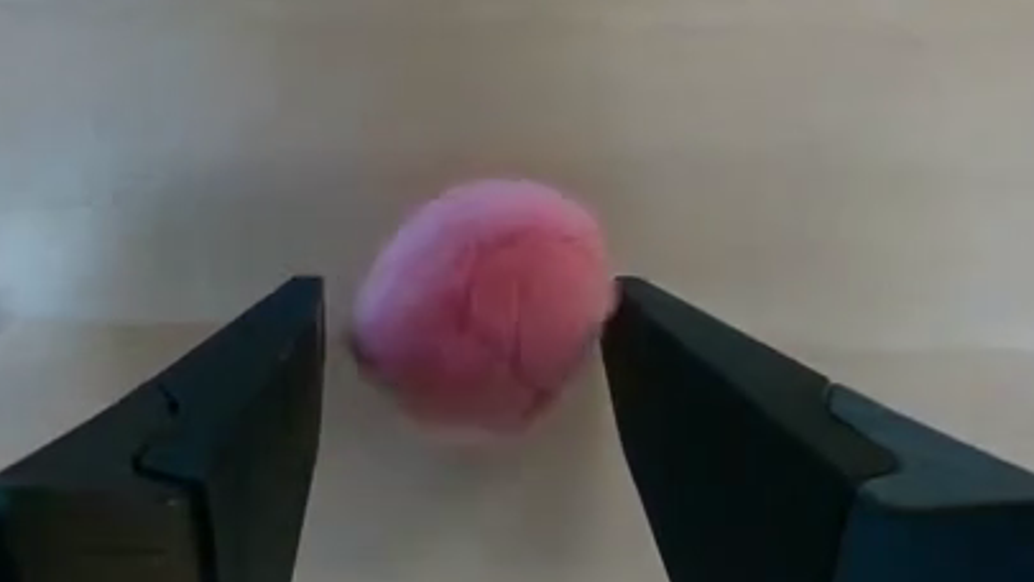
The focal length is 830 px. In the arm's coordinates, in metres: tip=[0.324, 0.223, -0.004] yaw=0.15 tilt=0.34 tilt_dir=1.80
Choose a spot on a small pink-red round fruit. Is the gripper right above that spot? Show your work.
Small pink-red round fruit: pixel (483, 302)
Going straight down, the gripper lands at: (481, 321)
Error right in the picture ≈ -0.001 m
Error up in the picture ≈ 0.003 m
Picture right, in the arm's axes = (cos(yaw), sin(yaw)) = (cos(0.15), sin(0.15)) = (0.989, 0.149)
Picture up, in the arm's axes = (-sin(yaw), cos(yaw)) = (-0.149, 0.989)
Move = error right × picture right + error up × picture up = -0.001 × (0.989, 0.149) + 0.003 × (-0.149, 0.989) = (-0.001, 0.003) m
Target = tip + move = (0.324, 0.223) + (-0.001, 0.003) = (0.323, 0.226) m
Distance to move = √((-0.001)² + 0.003²) = 0.003 m
Lined up (within 0.02 m)? 0.003 < 0.02, so yes
